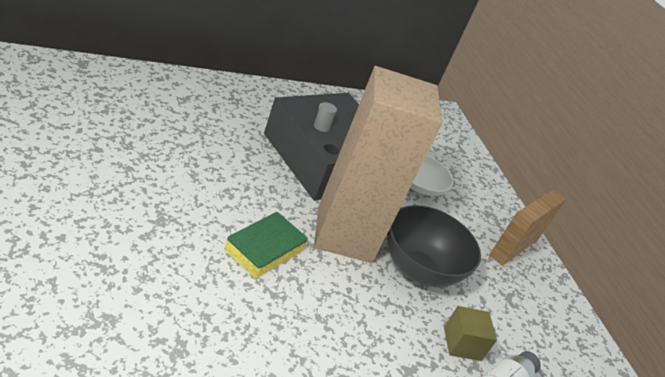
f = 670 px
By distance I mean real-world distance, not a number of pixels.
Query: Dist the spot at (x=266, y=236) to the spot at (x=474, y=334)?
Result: 295 mm
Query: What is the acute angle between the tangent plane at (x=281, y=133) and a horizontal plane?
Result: 90°
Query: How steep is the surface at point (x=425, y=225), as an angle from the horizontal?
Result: 62°
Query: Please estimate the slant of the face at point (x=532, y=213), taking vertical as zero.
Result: 90°
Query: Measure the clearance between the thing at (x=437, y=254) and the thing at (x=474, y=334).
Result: 40 mm
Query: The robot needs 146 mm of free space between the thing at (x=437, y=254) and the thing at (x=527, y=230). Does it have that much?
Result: no
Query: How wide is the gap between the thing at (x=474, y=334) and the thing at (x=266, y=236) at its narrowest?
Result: 215 mm
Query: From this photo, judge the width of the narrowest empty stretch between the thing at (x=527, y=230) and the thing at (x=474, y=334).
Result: 165 mm
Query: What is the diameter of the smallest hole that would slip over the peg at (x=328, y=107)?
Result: 26 mm
